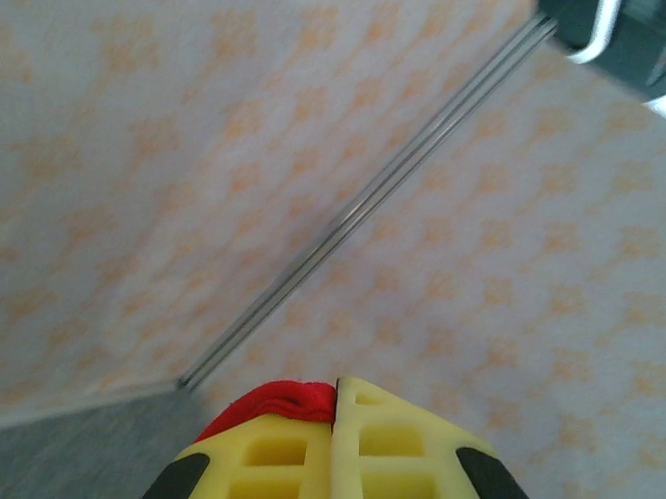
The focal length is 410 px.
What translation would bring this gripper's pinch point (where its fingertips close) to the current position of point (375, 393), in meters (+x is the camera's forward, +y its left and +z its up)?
(-0.009, -0.009, 0.005)

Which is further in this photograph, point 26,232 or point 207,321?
point 207,321

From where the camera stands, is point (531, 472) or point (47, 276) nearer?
point (47, 276)

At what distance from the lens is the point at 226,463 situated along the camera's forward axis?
6.1cm

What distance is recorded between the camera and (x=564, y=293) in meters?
0.607

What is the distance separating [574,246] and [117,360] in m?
0.739

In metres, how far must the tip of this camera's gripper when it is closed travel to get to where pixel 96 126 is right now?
0.363

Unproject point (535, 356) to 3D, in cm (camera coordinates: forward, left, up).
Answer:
(61.3, -31.3, -15.9)

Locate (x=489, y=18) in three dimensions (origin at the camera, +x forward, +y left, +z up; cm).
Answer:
(58.7, -23.4, 33.7)

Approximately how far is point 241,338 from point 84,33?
63.7 centimetres

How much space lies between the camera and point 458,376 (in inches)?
25.86

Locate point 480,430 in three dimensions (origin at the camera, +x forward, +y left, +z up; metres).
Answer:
(0.632, -0.237, -0.281)

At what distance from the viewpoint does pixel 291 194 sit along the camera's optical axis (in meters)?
0.619

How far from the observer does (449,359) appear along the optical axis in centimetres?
66.7

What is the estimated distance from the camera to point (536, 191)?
0.640m

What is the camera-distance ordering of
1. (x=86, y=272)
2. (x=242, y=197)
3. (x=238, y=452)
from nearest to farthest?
(x=238, y=452), (x=86, y=272), (x=242, y=197)

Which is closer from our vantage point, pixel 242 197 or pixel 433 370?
pixel 242 197

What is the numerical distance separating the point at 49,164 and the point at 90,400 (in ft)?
1.569

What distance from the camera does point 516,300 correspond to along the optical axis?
63.4 cm

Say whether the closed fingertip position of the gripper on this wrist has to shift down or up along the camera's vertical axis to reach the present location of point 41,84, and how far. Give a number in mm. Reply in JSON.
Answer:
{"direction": "up", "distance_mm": 160}

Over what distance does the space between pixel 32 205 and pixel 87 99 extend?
0.390ft

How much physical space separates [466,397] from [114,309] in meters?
0.544

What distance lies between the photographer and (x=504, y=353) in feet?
2.073

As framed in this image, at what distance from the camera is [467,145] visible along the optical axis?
0.693 meters

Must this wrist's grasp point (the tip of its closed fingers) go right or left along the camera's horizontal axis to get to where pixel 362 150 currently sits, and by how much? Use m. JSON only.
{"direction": "right", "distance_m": 0.053}

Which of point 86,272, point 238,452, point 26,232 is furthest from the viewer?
point 86,272

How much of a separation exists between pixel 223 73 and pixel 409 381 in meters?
0.547
